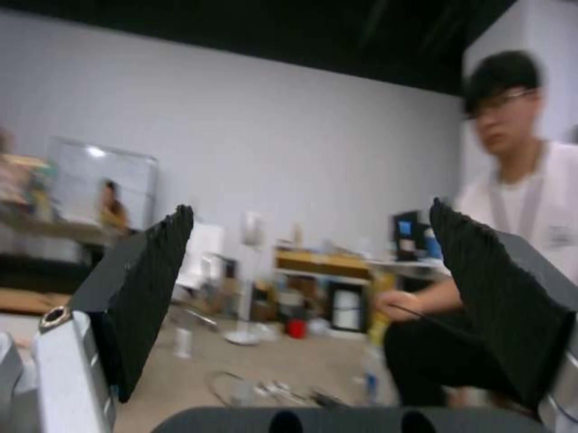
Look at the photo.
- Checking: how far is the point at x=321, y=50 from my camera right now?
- 483.0 centimetres
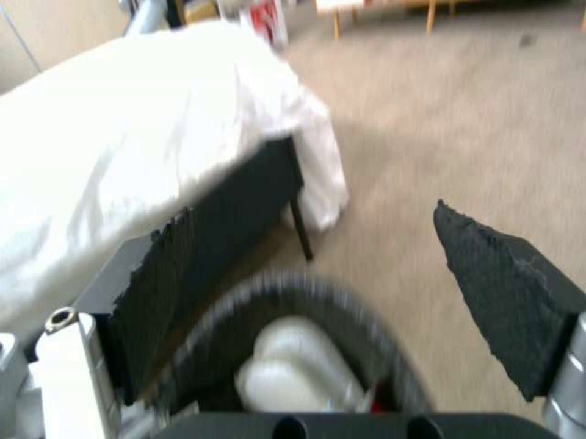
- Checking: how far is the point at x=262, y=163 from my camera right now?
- 68.0 centimetres
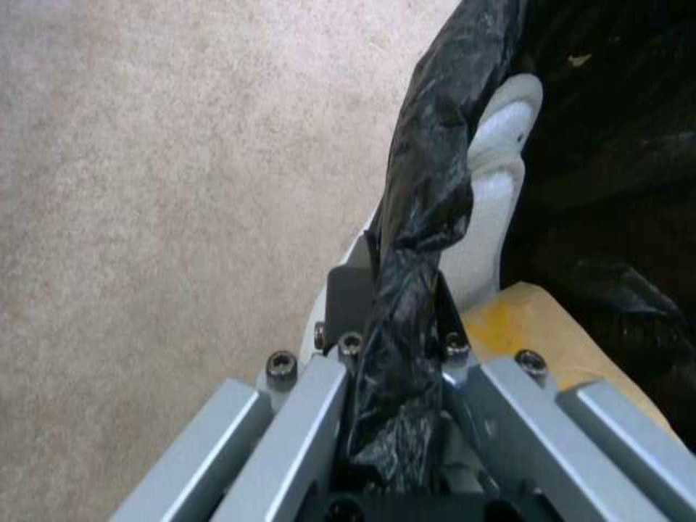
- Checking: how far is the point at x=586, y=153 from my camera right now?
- 18.0 centimetres
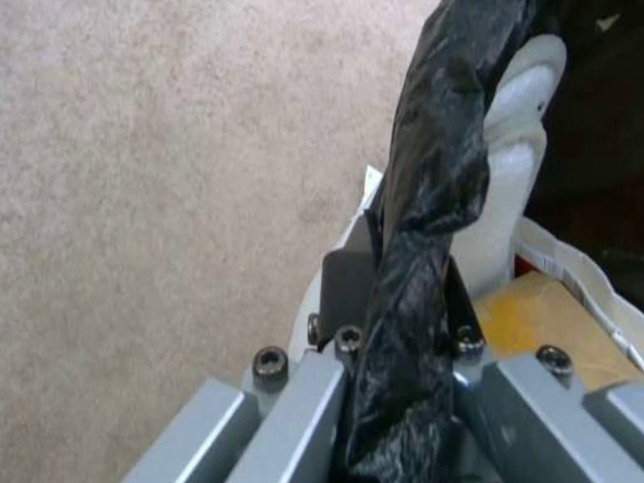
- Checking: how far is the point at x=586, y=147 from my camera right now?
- 18.5 centimetres
